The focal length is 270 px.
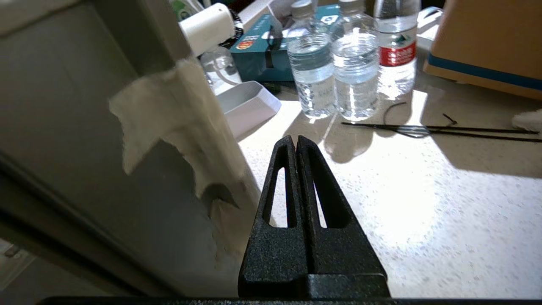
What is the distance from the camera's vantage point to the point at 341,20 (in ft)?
1.348
